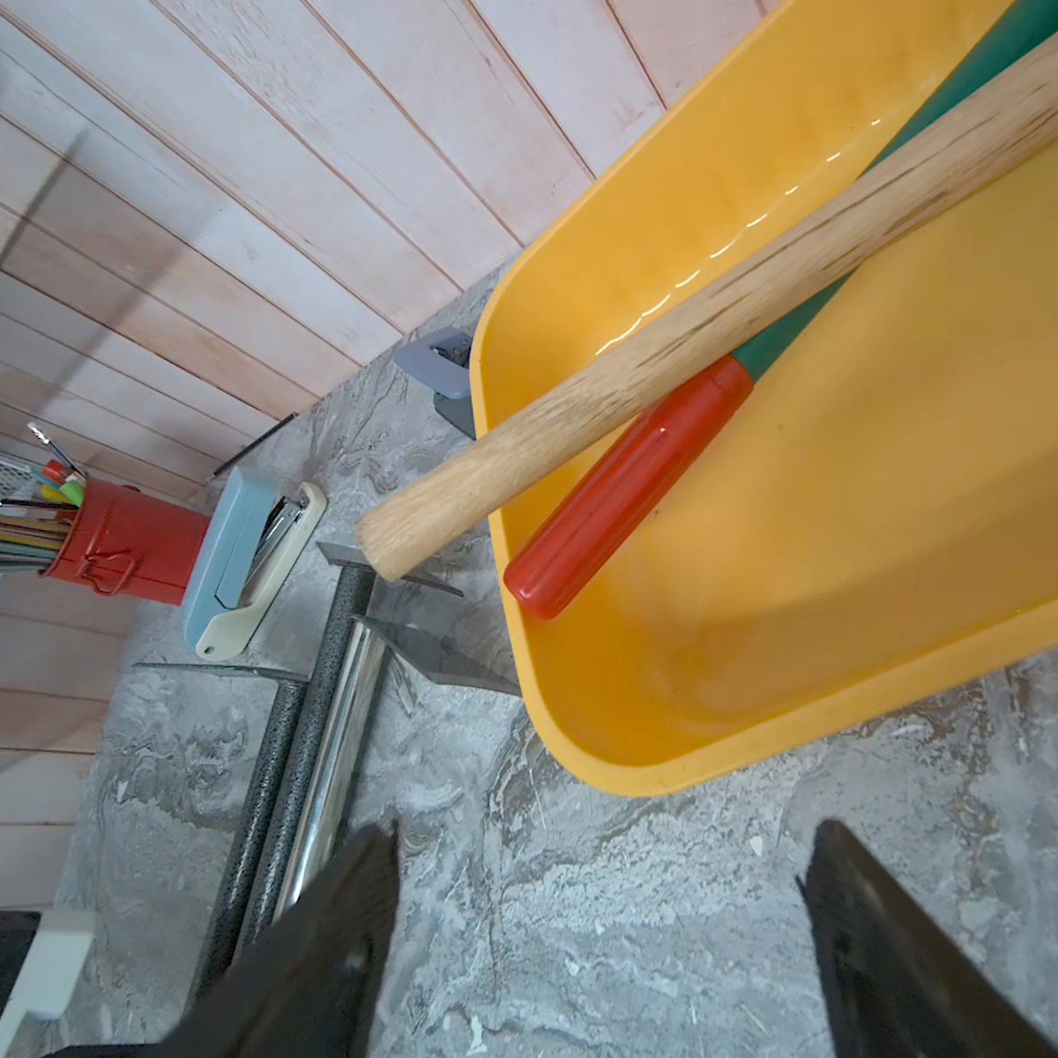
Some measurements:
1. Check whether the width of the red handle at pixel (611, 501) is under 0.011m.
No.
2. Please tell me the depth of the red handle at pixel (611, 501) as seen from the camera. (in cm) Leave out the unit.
21
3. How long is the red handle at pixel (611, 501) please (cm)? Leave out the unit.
11
